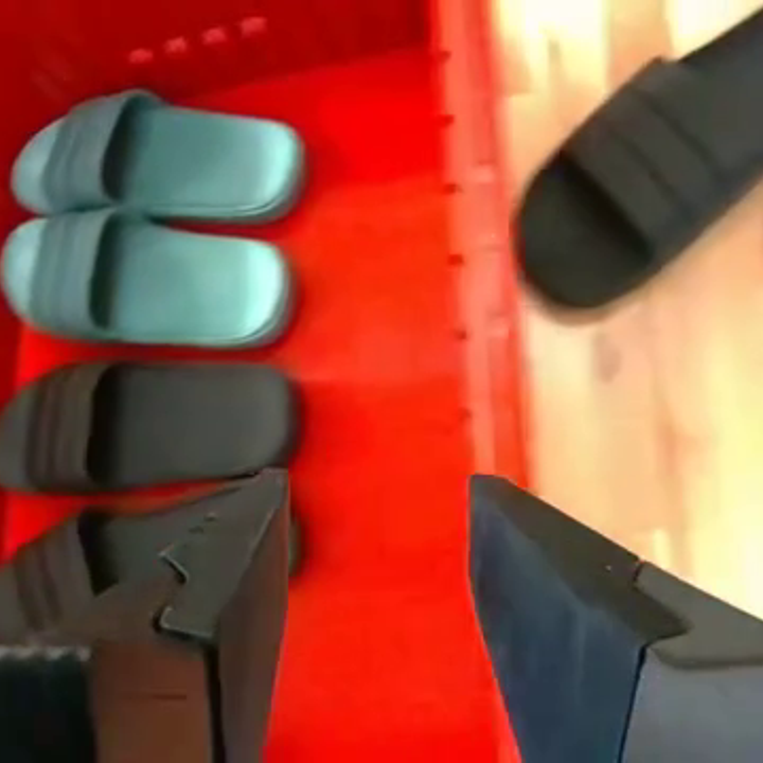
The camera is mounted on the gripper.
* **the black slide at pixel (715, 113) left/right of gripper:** Right.
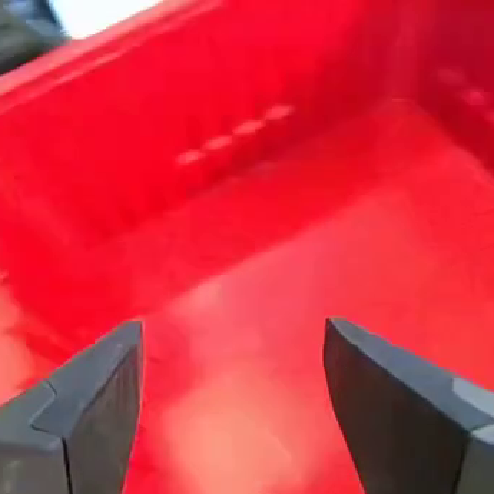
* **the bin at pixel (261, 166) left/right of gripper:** Right.
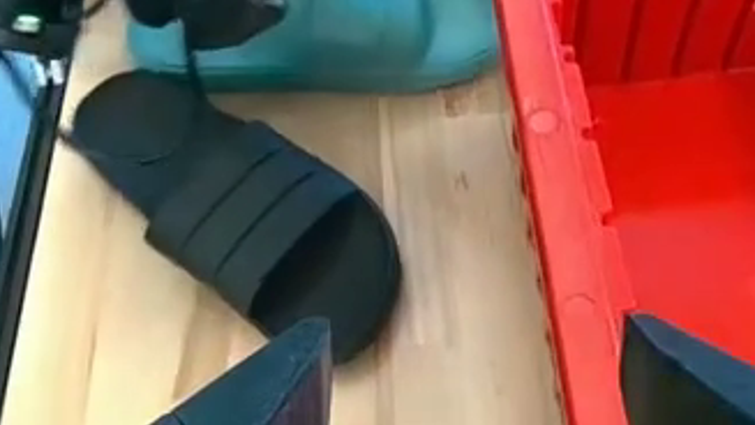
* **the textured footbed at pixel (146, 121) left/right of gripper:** Left.
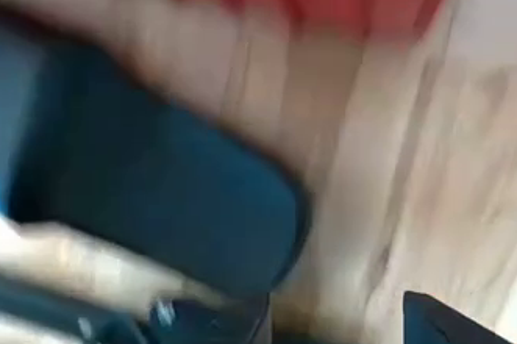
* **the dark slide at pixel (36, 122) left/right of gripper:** Left.
